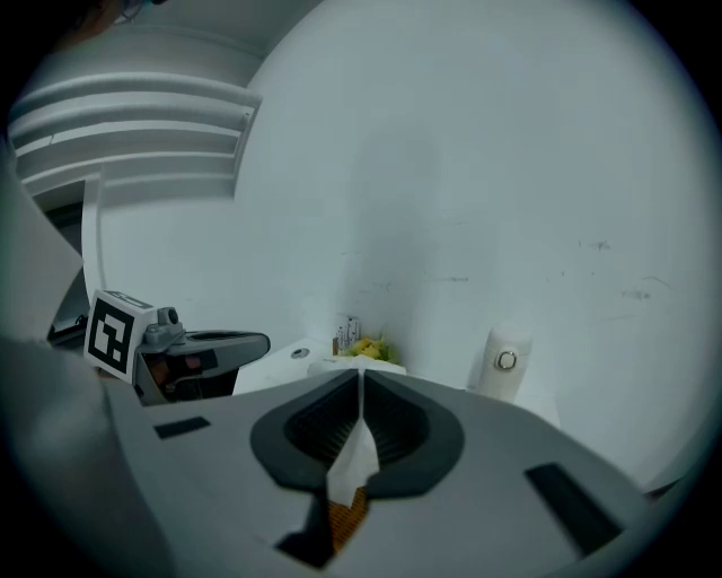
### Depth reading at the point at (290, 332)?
754 mm

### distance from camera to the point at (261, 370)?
465 mm

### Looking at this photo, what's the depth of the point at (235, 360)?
137 mm

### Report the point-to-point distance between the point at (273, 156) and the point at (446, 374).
1007 mm

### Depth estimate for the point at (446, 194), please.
272 mm

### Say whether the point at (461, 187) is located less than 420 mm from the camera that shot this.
yes

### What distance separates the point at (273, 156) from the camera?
599 mm

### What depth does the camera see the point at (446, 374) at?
335 mm

